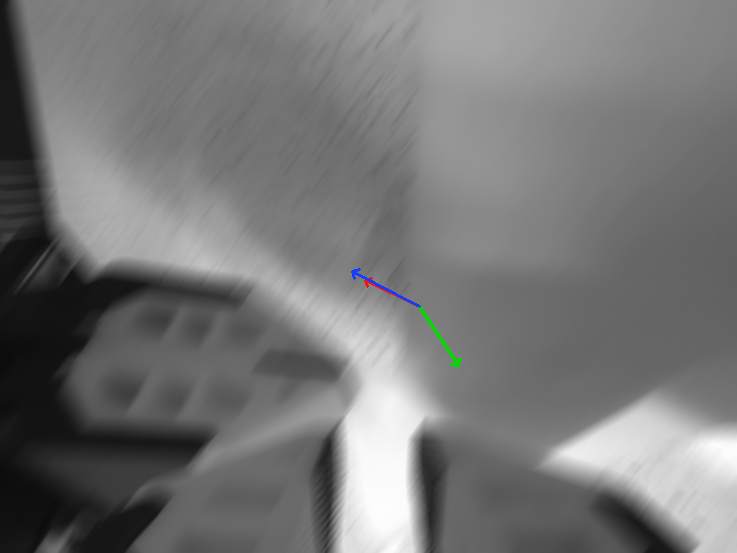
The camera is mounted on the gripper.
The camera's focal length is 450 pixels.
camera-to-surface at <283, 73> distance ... 17 cm.
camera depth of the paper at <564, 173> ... 11 cm.
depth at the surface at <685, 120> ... 9 cm.
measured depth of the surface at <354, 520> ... 21 cm.
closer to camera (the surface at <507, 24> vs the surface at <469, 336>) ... The surface at <507, 24>.
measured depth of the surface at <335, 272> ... 18 cm.
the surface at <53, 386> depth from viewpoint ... 10 cm.
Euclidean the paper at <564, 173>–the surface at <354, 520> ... 18 cm.
